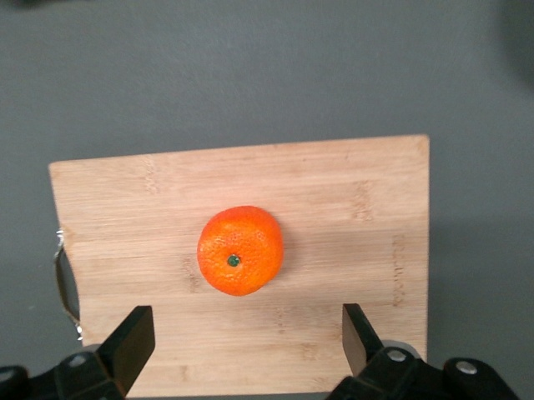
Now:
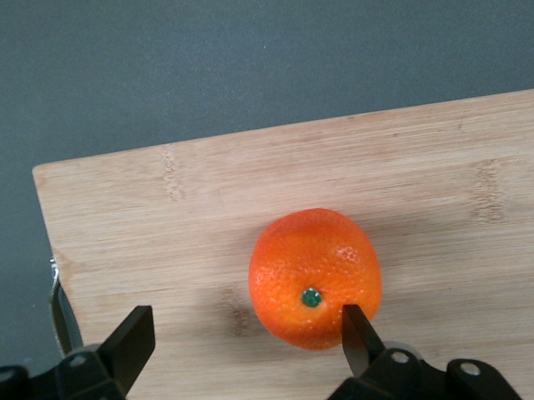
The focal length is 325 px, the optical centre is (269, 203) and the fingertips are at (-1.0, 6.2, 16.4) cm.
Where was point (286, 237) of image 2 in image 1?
[221, 222]
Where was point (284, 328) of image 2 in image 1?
[215, 279]
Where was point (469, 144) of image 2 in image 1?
[352, 169]
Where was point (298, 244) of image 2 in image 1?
[227, 227]
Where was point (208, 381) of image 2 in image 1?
[169, 325]
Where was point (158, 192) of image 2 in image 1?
[141, 188]
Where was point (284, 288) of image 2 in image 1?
[216, 253]
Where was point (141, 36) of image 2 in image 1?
[135, 75]
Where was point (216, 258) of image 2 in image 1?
[179, 236]
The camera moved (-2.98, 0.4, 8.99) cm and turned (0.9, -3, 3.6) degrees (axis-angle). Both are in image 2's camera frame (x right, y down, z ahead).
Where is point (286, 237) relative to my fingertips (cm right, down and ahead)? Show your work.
In image 1: (221, 222)
Lens distortion: small
Corrected for the turn = (221, 222) rotated by (-0.9, 3, -3.6) degrees = (240, 229)
Parallax in x = 240 − 286 = -46 px
Pixels from centre = 240 − 269 = -29 px
Depth = (focal length × move right − pixels from centre × move ahead) / parallax = (325 × (-2.98) − (-29) × 8.99) / (-46) = (-968.5 − (-260.71)) / (-46) = -707.79 / (-46) = 15.4 cm
Right of the camera = (x − centre x) × depth / focal length = (286 − 269) × 15.4 / 325 = 0.8 cm
Down from the camera = (y − centre y) × depth / focal length = (237 − 203) × 15.4 / 325 = 1.6 cm
From the fingertips = (right, down, depth) − fingertips = (0.8, 1.6, 15.4) − (-1.0, 6.2, 16.4) = (1.8, -4.6, -1.0) cm
Would closing now pinch that exact spot? no
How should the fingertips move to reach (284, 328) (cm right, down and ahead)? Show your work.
In image 1: (215, 279)
Lens distortion: small
Corrected for the turn = (215, 279) rotated by (-0.9, 3, -3.6) degrees = (237, 287)
Parallax in x = 237 − 284 = -47 px
Pixels from centre = 237 − 269 = -32 px
Depth = (focal length × move right − pixels from centre × move ahead) / parallax = (325 × (-2.98) − (-32) × 8.99) / (-47) = (-968.5 − (-287.68)) / (-47) = -680.82 / (-47) = 14.5 cm
Right of the camera = (x − centre x) × depth / focal length = (284 − 269) × 14.5 / 325 = 0.7 cm
Down from the camera = (y − centre y) × depth / focal length = (328 − 203) × 14.5 / 325 = 5.6 cm
From the fingertips = (right, down, depth) − fingertips = (0.7, 5.6, 14.5) − (-1.0, 6.2, 16.4) = (1.7, -0.6, -1.9) cm
Would closing now pinch that exact spot? yes
